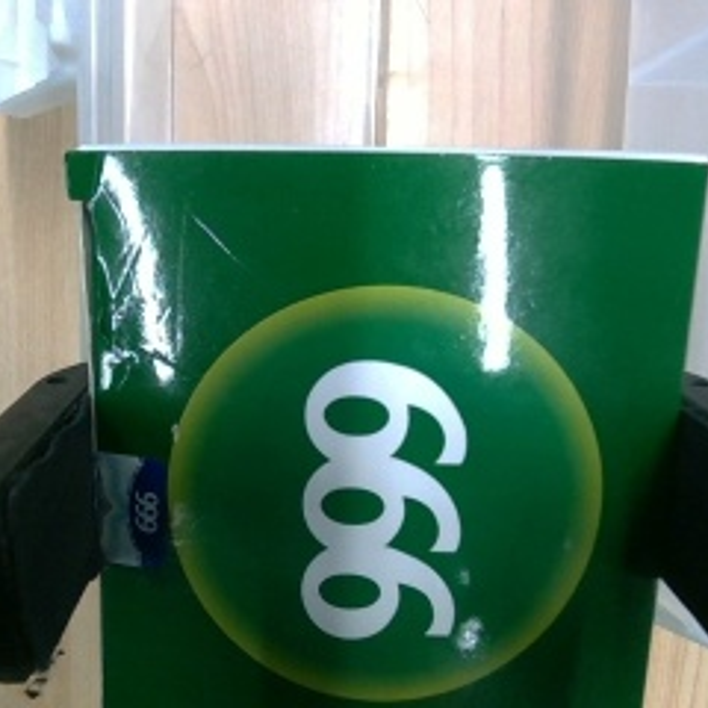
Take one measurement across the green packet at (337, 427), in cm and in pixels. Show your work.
True size: about 7.2 cm
Endpoints: (98, 427), (671, 427)
Size in the image = 671 - 98 = 573 px
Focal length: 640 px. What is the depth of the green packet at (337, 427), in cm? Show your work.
Distance = focal length * true size / size in the image = 640 * 7.2 / 573 = 8.0 cm
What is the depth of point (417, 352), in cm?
7.6
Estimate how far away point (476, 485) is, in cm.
7.9
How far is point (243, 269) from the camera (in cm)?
7.6
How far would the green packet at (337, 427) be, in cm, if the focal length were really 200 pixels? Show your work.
Distance = focal length * true size / size in the image = 200 * 7.2 / 573 = 2.5 cm
